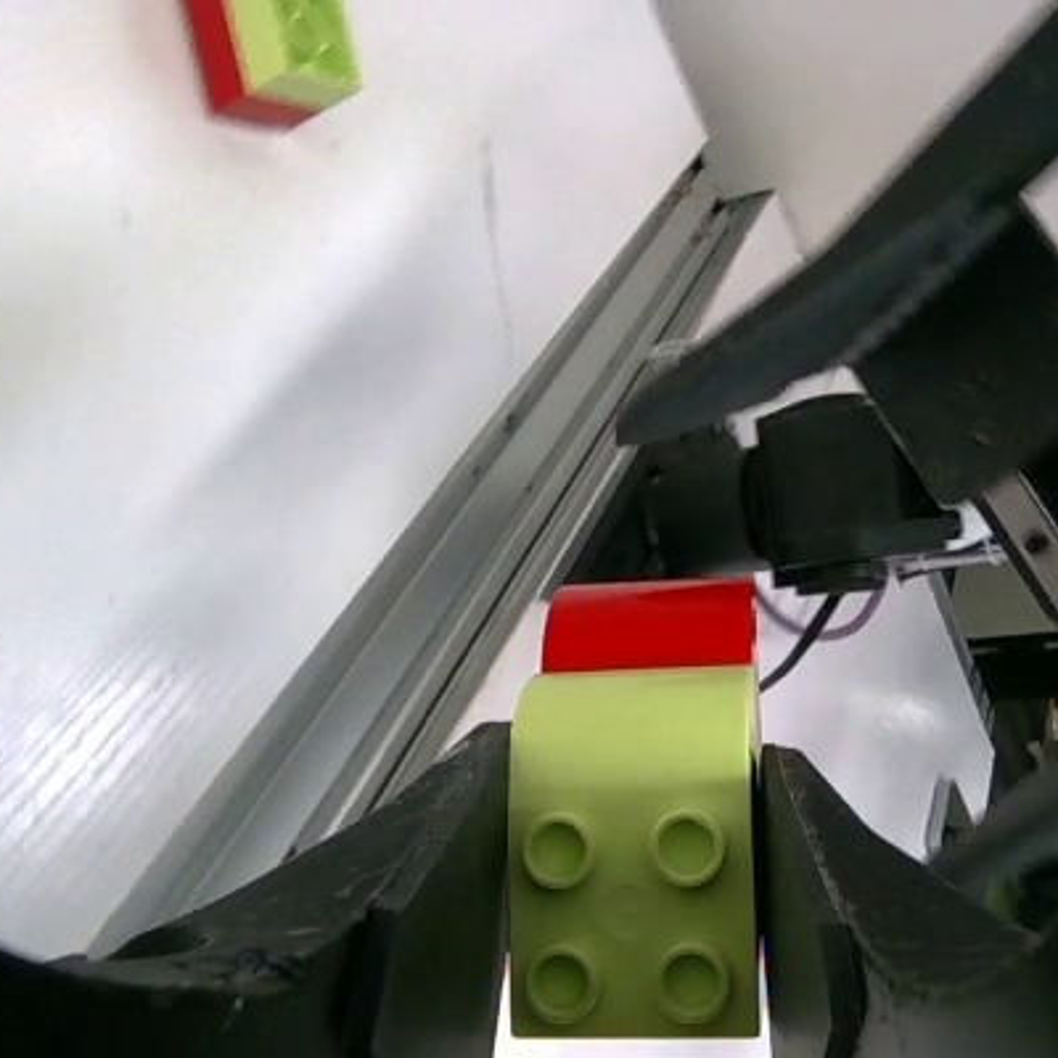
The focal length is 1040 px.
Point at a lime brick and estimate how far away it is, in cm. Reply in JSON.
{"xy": [636, 887], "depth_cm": 13.3}
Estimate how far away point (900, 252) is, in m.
0.172
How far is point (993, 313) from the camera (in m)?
0.205
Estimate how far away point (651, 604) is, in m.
0.157
